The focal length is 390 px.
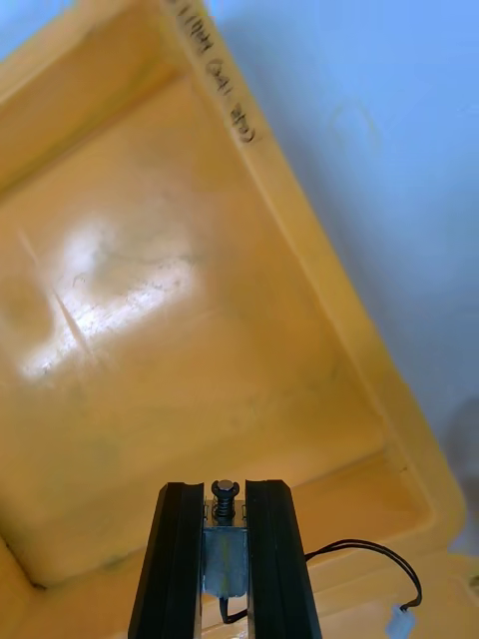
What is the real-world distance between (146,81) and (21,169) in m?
0.098

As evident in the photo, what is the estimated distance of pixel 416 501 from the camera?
202mm

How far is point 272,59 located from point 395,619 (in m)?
0.315

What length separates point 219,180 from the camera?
239 millimetres

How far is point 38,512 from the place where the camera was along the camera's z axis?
0.301m

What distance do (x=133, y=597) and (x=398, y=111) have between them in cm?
34.4

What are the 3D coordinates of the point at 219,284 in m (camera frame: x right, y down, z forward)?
(-0.007, -0.016, 0.250)

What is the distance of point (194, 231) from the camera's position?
24.7cm

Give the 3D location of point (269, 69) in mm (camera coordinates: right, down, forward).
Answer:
(23, -141, 228)

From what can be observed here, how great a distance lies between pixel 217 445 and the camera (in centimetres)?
27.0

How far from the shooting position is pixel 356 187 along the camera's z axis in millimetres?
232

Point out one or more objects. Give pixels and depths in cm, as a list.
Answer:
- pale plug (404, 619): 20.2 cm

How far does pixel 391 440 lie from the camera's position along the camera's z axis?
0.191 metres

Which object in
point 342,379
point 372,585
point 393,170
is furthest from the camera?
point 342,379

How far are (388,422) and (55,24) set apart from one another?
0.239m

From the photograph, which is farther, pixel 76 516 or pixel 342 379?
pixel 76 516

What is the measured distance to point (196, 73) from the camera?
6.66 inches

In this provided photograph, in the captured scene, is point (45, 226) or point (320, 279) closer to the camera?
point (320, 279)
